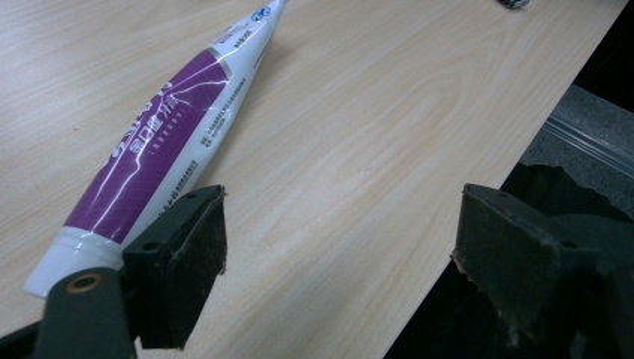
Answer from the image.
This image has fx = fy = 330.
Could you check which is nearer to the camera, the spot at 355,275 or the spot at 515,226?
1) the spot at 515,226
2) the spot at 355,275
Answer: 1
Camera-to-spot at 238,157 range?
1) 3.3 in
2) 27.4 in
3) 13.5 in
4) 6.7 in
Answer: 4
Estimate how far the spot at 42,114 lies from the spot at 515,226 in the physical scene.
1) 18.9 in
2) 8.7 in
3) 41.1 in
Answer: 2
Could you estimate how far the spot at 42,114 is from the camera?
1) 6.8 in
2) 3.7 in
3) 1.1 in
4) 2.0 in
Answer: 1
